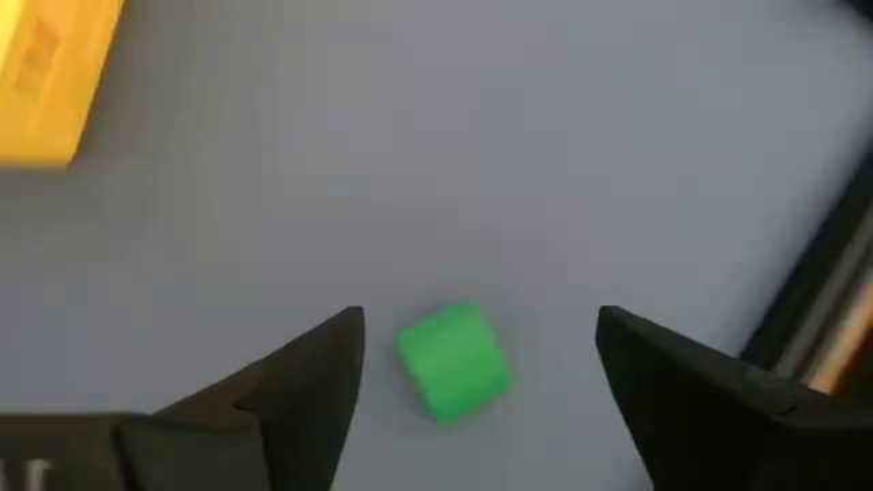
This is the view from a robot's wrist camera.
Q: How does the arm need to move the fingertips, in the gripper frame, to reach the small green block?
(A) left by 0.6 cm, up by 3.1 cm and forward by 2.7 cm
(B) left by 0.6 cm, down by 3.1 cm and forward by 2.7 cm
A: (B) left by 0.6 cm, down by 3.1 cm and forward by 2.7 cm
